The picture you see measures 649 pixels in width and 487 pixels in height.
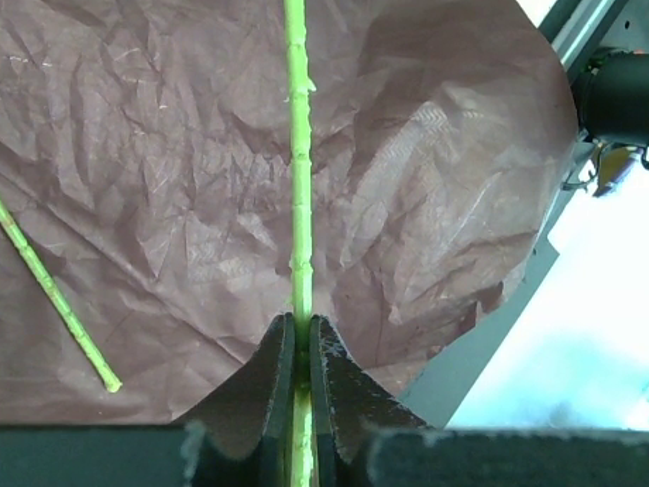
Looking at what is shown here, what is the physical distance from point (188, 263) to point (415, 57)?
6.75 inches

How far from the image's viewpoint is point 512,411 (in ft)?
1.596

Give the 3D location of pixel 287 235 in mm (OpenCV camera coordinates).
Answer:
(-21, -5, 309)

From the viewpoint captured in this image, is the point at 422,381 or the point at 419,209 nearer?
the point at 419,209

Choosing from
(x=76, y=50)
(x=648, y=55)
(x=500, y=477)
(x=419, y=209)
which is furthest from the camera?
(x=648, y=55)

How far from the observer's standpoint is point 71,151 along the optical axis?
9.36 inches

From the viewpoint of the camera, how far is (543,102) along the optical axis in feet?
1.172

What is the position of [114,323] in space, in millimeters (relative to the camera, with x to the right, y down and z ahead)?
(-104, 40, 271)

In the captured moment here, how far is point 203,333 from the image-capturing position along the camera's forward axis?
0.300 m

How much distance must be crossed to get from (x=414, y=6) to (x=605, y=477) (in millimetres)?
320

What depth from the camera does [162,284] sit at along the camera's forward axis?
0.916ft

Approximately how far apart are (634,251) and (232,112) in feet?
1.384

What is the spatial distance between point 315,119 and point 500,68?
0.408 ft

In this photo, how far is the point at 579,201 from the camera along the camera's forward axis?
44.6 centimetres

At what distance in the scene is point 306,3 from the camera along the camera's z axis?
11.05 inches

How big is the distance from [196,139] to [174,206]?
0.035m

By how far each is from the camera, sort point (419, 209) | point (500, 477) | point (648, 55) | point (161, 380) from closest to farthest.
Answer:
point (500, 477) → point (161, 380) → point (419, 209) → point (648, 55)

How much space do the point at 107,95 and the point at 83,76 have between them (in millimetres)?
12

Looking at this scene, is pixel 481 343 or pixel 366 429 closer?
pixel 366 429

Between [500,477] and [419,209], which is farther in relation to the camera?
[419,209]

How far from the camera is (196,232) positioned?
281 millimetres

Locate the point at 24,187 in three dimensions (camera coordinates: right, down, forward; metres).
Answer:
(-0.127, -0.024, 0.231)

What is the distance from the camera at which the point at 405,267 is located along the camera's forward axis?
350 mm
